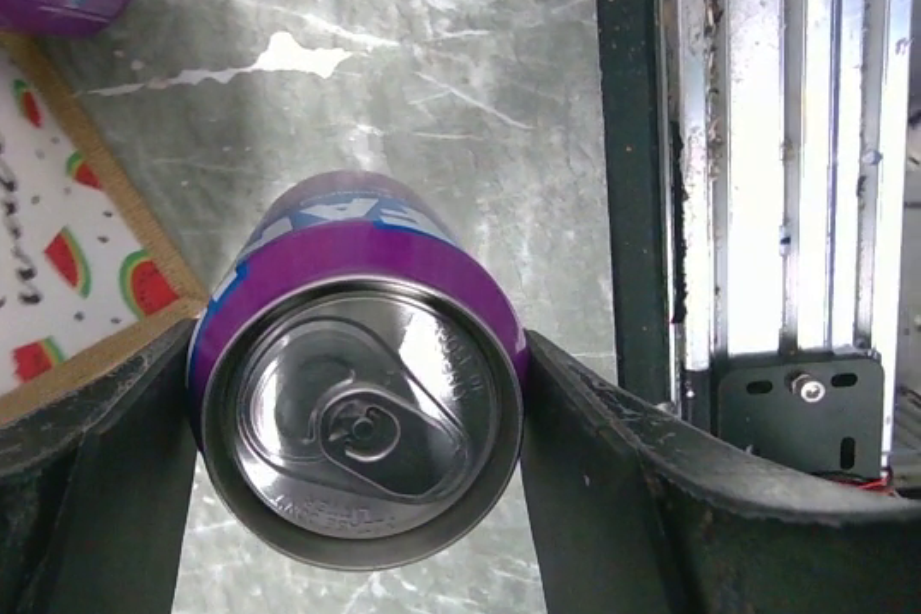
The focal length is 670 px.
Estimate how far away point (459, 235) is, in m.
0.294
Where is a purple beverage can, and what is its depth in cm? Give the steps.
Position in the image: (356, 365)
Edge pixels: (235, 264), (485, 514)
Size in pixels = √((485 - 235)² + (514 - 264)²) = 354 px
Real size ≈ 6.4 cm
Depth = focal length × real size / size in pixels = 670 × 6.4 / 354 = 12.1 cm
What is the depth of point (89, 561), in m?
0.077
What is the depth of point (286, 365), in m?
0.112
